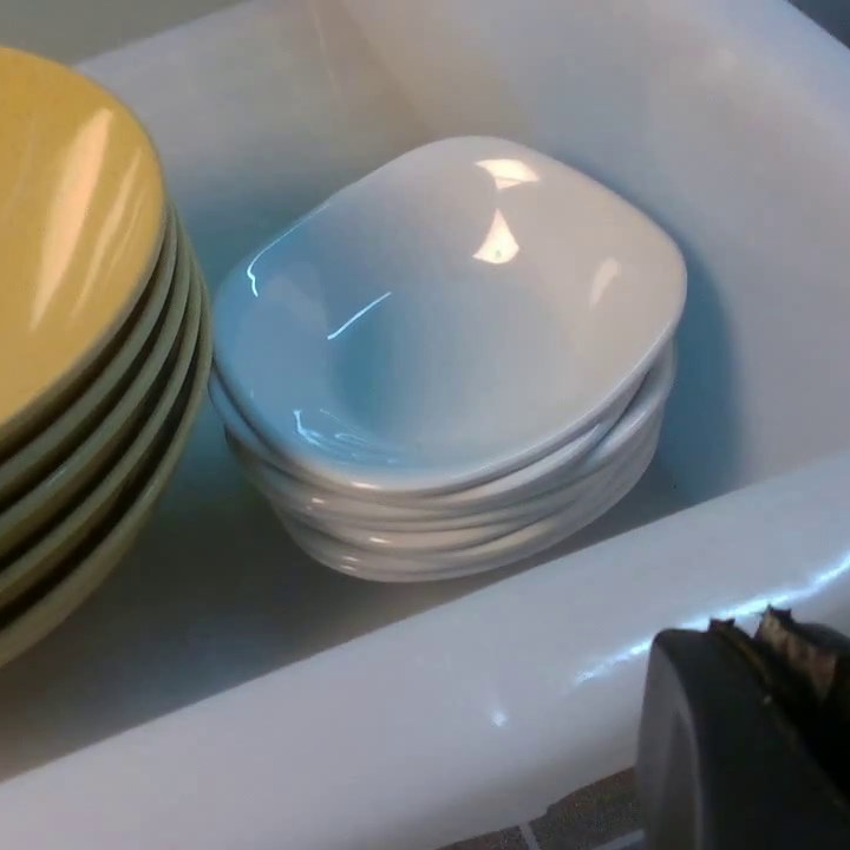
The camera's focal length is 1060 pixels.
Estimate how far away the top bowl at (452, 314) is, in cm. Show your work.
Physical size ≈ 12.6 cm
Edges: (274, 449), (617, 196)
Apparent size = sqrt((617 - 274)^2 + (449 - 196)^2) = 426 px
Distance = focal length * physical size / apparent size = 1060 * 12.6 / 426 = 31.4 cm
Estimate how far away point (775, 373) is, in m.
0.28
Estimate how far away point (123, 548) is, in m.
0.26
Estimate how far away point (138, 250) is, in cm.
26.3
